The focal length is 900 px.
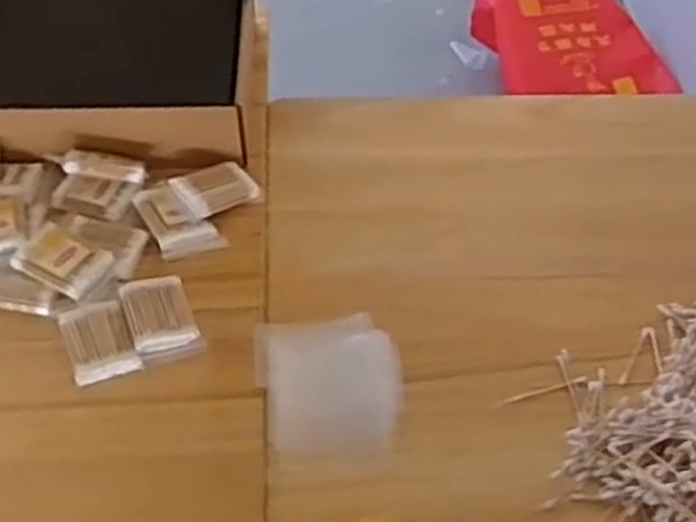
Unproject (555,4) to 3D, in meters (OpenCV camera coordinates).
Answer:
(0.392, -0.480, 1.704)

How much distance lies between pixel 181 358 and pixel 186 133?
251mm

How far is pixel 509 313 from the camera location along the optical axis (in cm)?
87.2

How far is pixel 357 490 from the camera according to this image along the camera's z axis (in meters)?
0.713

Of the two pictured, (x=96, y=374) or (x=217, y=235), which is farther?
(x=217, y=235)

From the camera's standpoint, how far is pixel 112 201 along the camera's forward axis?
887 mm

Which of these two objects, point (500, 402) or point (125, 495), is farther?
point (500, 402)

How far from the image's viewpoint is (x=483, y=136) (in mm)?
1036

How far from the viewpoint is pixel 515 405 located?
77.3cm

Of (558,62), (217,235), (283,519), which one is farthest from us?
(558,62)

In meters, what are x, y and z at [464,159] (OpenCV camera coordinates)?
(0.134, -0.115, 1.028)

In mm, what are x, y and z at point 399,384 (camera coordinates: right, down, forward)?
(46, 108, 777)

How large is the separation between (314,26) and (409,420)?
1.250 m

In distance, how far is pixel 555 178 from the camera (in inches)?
39.81

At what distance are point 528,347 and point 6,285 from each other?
19.04 inches

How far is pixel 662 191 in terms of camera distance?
0.966 metres

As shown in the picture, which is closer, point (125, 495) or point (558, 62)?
point (125, 495)

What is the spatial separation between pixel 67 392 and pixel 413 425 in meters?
0.293

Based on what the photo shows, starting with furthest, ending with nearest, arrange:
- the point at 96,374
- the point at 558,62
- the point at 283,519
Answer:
1. the point at 558,62
2. the point at 96,374
3. the point at 283,519

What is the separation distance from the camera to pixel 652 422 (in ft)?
2.429

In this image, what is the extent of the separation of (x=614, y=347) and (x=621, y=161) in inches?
10.38

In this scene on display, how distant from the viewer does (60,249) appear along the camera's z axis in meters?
0.825

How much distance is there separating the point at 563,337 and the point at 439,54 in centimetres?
108.4
